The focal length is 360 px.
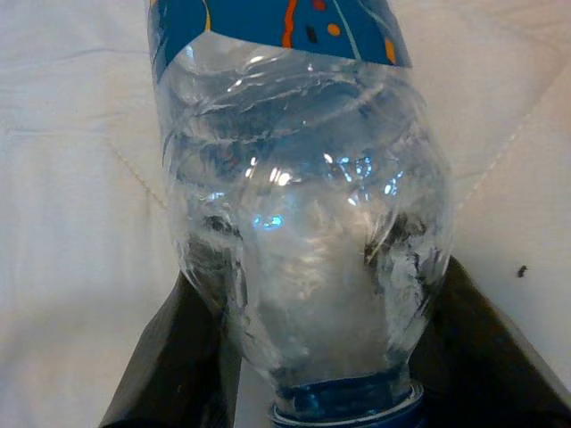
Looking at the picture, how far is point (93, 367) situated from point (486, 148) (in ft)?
0.423

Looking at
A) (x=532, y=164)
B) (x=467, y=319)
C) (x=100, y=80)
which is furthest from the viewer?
(x=100, y=80)

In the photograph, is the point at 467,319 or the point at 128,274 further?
the point at 128,274

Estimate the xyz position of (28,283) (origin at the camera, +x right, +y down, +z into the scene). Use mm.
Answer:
(-81, 23, 114)

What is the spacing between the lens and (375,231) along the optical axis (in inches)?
2.62

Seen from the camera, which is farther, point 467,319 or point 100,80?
point 100,80

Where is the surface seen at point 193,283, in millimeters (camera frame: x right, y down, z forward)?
(-18, 15, 72)

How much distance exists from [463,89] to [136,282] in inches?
4.48

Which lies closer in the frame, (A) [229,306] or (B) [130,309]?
(A) [229,306]

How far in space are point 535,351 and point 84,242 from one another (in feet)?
0.392

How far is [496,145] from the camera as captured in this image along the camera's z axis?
10.2 centimetres

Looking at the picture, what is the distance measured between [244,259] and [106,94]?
0.100 m

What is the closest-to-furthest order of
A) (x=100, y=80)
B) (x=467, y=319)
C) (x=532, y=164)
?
(x=467, y=319), (x=532, y=164), (x=100, y=80)

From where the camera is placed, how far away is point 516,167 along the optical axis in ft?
0.328

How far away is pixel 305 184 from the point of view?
68 millimetres

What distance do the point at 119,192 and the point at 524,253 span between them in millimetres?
118

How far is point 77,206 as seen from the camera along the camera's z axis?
11.7 centimetres

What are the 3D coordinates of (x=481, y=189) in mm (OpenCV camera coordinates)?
(54, -6, 99)

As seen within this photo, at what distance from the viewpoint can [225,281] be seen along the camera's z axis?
0.222ft

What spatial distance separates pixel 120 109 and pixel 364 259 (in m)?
0.105

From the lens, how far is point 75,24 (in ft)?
0.480

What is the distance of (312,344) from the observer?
2.60 inches

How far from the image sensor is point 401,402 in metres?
0.066
